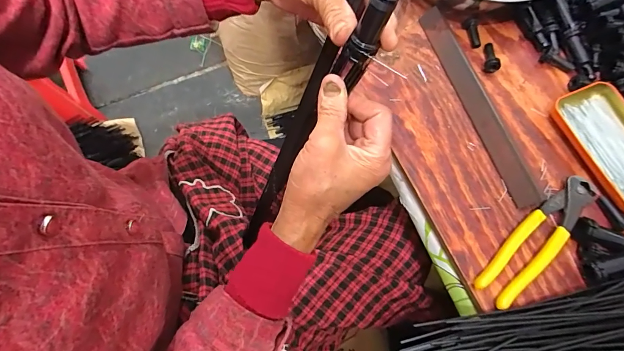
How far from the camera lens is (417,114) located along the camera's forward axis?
0.410 meters

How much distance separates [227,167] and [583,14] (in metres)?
0.504

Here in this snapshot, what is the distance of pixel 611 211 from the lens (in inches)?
14.25

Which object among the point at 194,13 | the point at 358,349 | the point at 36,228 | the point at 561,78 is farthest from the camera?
the point at 358,349

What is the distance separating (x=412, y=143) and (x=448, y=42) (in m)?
0.145

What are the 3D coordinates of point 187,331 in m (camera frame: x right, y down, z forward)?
(-0.101, 0.127, 0.282)

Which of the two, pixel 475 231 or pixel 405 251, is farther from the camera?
pixel 405 251

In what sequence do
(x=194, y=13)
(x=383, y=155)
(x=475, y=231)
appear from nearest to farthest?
(x=383, y=155)
(x=194, y=13)
(x=475, y=231)

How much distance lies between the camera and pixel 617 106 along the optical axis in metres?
0.397

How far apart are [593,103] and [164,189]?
53.7cm

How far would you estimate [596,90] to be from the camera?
0.405 metres

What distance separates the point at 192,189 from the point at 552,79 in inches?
18.72

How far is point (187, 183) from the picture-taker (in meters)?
0.462

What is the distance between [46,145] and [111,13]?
162 mm

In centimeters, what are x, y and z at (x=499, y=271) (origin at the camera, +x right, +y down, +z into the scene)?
(18.8, 9.6, 34.6)

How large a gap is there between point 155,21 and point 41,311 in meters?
0.265

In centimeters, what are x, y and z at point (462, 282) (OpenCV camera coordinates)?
(15.4, 10.9, 35.4)

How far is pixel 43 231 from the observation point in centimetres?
19.4

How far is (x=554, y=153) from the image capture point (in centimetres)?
39.5

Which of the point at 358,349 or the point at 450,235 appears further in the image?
the point at 358,349

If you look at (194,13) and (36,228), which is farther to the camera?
(194,13)

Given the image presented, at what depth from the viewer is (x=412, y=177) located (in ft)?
1.261

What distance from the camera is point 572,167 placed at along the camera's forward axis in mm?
385
